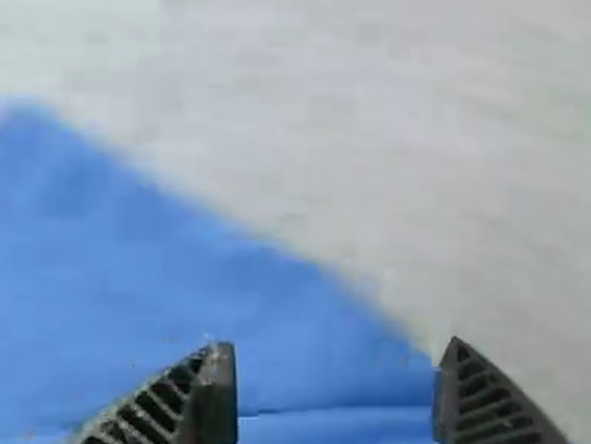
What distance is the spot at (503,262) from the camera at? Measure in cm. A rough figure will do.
36 cm
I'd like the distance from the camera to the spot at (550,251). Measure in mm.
368 mm
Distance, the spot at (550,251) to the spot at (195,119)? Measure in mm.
193 mm
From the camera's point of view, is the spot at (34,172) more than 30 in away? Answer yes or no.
No
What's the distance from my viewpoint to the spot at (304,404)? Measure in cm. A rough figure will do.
33 cm
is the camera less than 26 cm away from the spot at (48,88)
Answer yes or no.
No
